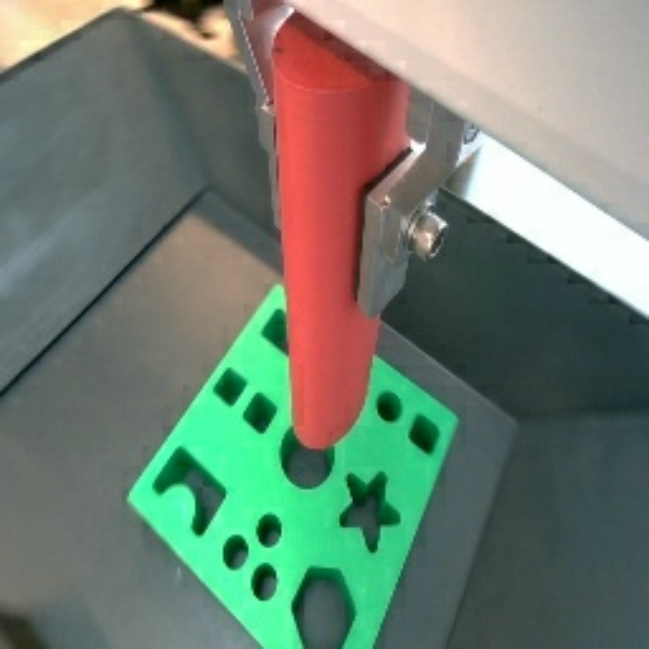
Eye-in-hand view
Is the board at pixel (219, 432) more remote from the camera than the spot at (89, 204)? Answer: no
Along the viewing direction, how far away is the spot at (257, 318), in cm? Leave out the unit. Answer: 44.6
Quick one: depth of the spot at (176, 125), in cm? Leave out the unit. Answer: 57.0
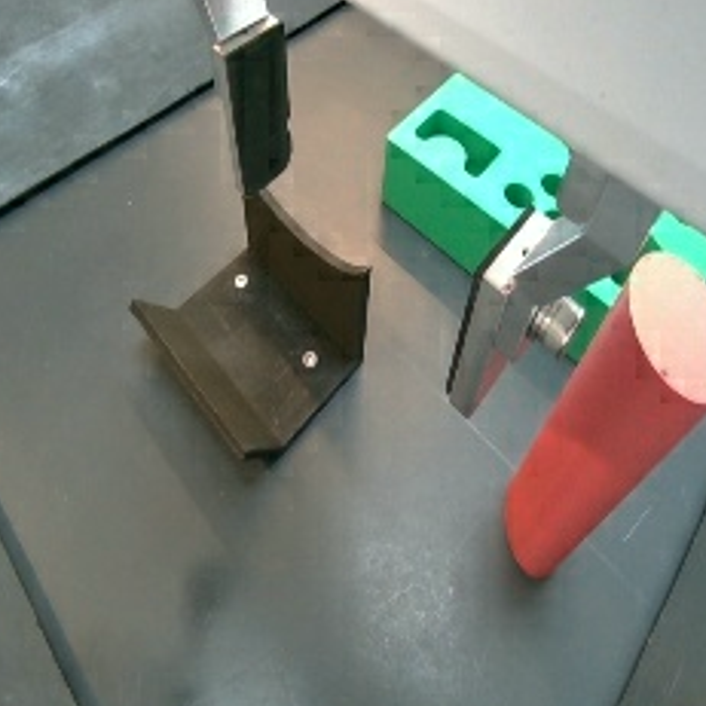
Is the spot at (191, 664) more remote from the camera than the fixture at pixel (261, 334)? Answer: no
Along the viewing direction, how far away is the spot at (187, 200), in cm? Leave out the unit. Answer: 41.0
Quick one: depth of the spot at (600, 420), in cm? Leave out the unit. Answer: 19.7
